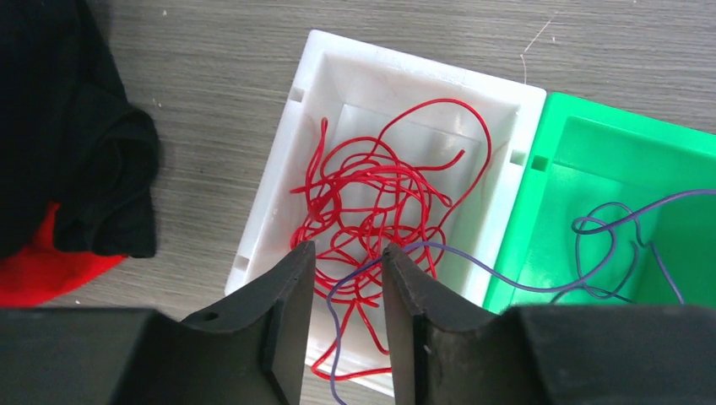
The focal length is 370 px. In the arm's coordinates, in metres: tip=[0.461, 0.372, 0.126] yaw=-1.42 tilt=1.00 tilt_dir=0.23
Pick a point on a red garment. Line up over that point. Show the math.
Red garment: pixel (43, 272)
Spot straight below the gripper: (365, 250)
Gap right in the image ≈ -0.235 m
Gap up in the image ≈ -0.015 m
Image right, in the arm's axes = (cos(yaw), sin(yaw)) = (cos(-1.42), sin(-1.42)) = (0.150, -0.989)
Image up, in the arm's axes = (-sin(yaw), cos(yaw)) = (0.989, 0.150)
Move = gap right * image right + gap up * image up = -0.235 * (0.150, -0.989) + (-0.015) * (0.989, 0.150) = (-0.050, 0.230) m
Target = tip + move = (0.461, 0.372) + (-0.050, 0.230) = (0.411, 0.602) m
Distance to move = sqrt((-0.050)^2 + 0.230^2) = 0.235 m
Already lined up (within 0.02 m)? 0.235 >= 0.02, so no
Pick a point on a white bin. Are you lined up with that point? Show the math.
White bin: pixel (361, 82)
Spot straight below the gripper: (365, 250)
Gap right in the image ≈ 0.003 m
Gap up in the image ≈ 0.093 m
Image right, in the arm's axes = (cos(yaw), sin(yaw)) = (cos(-1.42), sin(-1.42)) = (0.150, -0.989)
Image up, in the arm's axes = (-sin(yaw), cos(yaw)) = (0.989, 0.150)
Move = gap right * image right + gap up * image up = 0.003 * (0.150, -0.989) + 0.093 * (0.989, 0.150) = (0.092, 0.011) m
Target = tip + move = (0.461, 0.372) + (0.092, 0.011) = (0.553, 0.383) m
Distance to move = sqrt(0.092^2 + 0.011^2) = 0.093 m
Lined up (within 0.02 m)? 0.093 >= 0.02, so no
